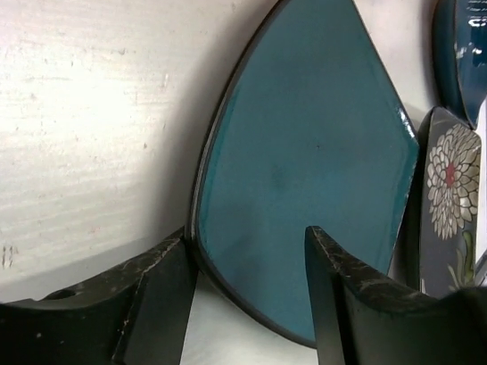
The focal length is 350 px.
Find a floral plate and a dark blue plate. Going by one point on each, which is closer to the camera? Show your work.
Floral plate: at (442, 210), depth ≈ 37.3 cm
Dark blue plate: at (311, 145), depth ≈ 19.6 cm
Comparison: 19.6 < 37.3
Answer: dark blue plate
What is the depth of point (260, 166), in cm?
16.7
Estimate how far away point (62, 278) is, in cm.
11.5
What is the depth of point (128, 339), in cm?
7.3
